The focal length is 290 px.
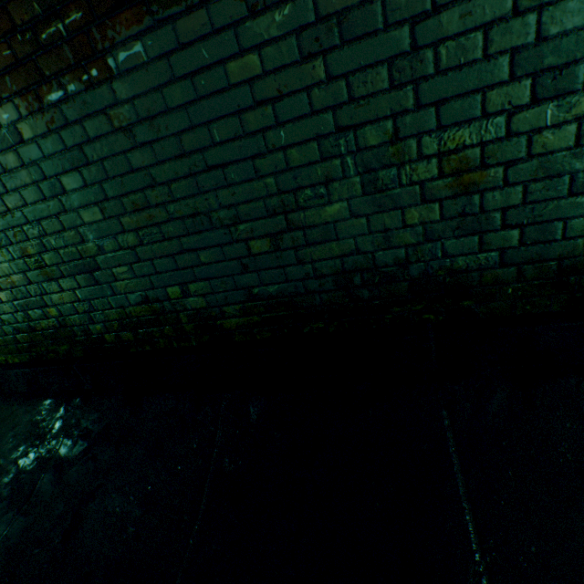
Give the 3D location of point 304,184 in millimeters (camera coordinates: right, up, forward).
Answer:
(57, 500, 1360)

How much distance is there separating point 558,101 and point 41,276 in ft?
9.43

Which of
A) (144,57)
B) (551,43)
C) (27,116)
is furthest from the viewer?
(27,116)

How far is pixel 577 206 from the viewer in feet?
3.91

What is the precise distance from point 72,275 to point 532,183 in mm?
2545

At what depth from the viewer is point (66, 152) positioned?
4.96ft

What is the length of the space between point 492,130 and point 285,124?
2.69 feet

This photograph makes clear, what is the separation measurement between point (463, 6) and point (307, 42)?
1.74 feet

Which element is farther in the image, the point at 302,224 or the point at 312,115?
the point at 302,224

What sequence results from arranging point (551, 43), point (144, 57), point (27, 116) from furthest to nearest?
1. point (27, 116)
2. point (144, 57)
3. point (551, 43)

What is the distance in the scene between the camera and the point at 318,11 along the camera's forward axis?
1058 mm

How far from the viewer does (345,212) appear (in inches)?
54.4

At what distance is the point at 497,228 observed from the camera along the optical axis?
1.29m

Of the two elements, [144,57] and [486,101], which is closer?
[486,101]

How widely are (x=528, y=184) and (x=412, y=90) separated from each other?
607mm

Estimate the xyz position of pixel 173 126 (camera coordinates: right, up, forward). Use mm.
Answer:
(-545, 764, 1347)

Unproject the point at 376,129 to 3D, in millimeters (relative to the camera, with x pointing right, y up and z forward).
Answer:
(347, 670, 1201)

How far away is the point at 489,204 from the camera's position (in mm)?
1251

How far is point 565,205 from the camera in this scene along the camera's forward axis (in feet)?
3.93

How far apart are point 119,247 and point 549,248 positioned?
7.24 feet

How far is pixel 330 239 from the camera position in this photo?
4.79ft

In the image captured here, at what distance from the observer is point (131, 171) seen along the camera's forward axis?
4.90 ft
